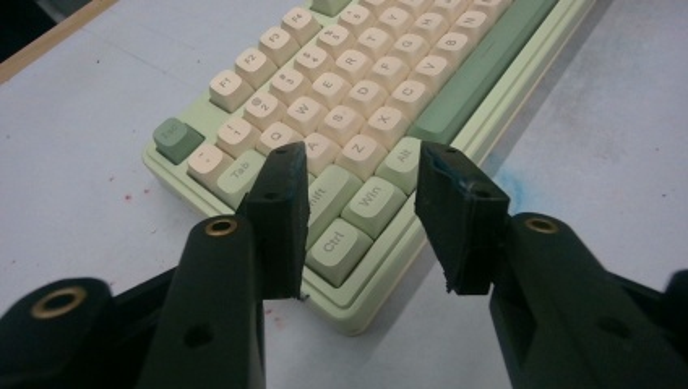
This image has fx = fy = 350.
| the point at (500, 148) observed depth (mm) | 171 |
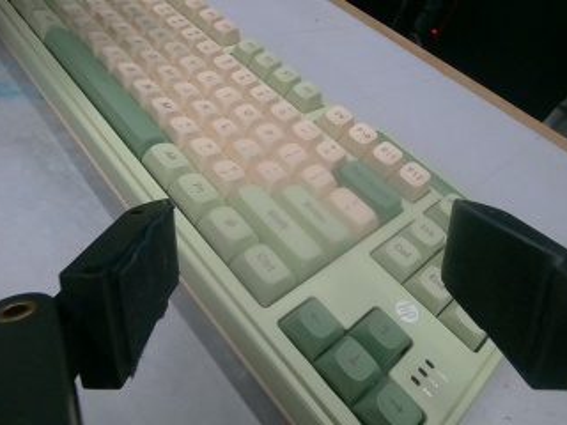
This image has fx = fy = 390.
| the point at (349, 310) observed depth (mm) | 154 |
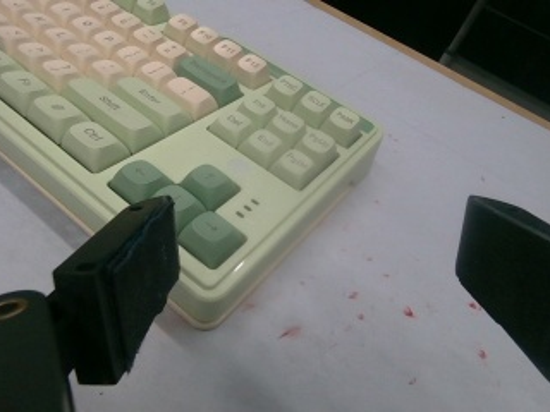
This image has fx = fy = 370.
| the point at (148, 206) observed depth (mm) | 90 |
